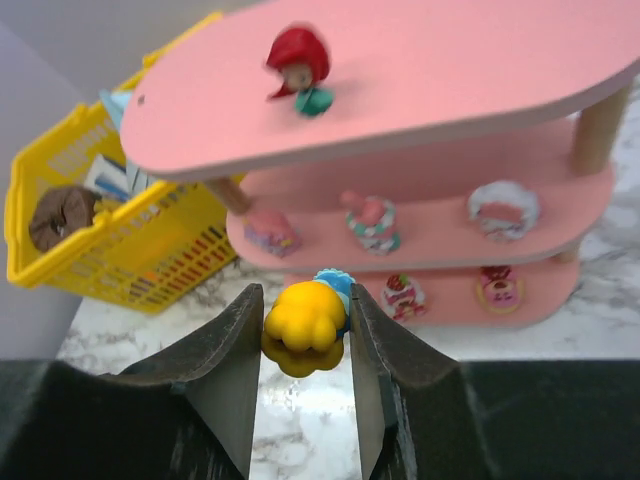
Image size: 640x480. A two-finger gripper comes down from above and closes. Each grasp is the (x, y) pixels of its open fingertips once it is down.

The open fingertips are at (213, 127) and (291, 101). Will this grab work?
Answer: No

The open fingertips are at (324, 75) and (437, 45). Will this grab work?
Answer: No

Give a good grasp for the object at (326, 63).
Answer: [[266, 97], [351, 69]]

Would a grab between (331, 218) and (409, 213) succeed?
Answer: Yes

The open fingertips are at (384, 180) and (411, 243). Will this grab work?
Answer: No

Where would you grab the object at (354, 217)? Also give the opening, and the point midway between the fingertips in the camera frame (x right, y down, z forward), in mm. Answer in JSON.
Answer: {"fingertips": [[362, 189], [376, 256]], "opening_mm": 73, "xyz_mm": [40, -19, 343]}

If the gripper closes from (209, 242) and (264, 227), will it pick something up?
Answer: No

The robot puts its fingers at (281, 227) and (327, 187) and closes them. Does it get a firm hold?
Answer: No

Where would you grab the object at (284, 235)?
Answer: [[252, 259], [299, 218]]

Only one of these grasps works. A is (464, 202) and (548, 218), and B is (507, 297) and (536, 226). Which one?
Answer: A

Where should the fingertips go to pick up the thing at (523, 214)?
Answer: [[485, 249], [523, 183]]

